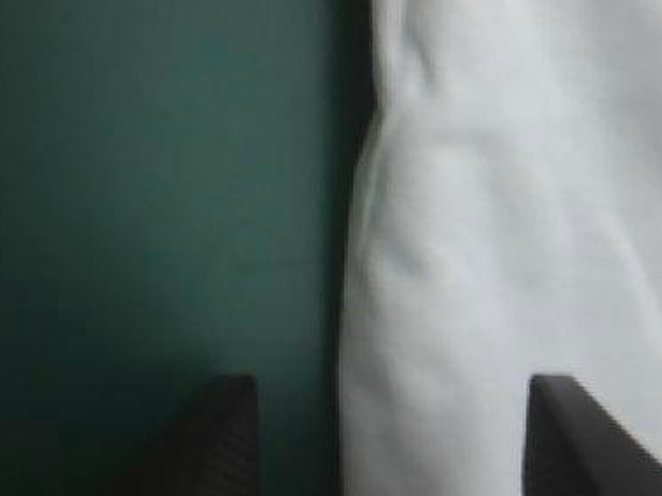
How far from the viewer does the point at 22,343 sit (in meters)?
0.139

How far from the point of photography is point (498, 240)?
0.527 ft

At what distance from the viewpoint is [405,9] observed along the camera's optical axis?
156 mm

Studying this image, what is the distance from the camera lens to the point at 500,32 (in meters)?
0.162

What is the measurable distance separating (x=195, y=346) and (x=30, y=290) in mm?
27

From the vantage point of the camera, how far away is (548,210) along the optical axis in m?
0.164

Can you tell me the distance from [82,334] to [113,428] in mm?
15

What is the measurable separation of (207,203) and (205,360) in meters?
0.026

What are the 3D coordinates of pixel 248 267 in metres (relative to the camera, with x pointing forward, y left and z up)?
(0.149, 0.014, -0.003)

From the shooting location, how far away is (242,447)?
0.355 ft

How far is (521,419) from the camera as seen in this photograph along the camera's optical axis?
0.159 metres

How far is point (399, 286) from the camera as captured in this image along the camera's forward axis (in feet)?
0.506

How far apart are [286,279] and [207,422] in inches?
2.02

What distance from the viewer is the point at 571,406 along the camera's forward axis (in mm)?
104

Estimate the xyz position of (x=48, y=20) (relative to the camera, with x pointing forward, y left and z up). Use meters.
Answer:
(0.145, 0.046, 0.037)

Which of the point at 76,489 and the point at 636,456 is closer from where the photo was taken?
the point at 636,456

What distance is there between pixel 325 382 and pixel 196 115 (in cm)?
5.1

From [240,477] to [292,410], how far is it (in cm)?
4.1

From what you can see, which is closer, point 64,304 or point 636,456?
point 636,456

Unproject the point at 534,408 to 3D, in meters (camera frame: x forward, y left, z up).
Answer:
(0.111, -0.026, -0.020)

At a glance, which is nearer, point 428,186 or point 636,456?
point 636,456
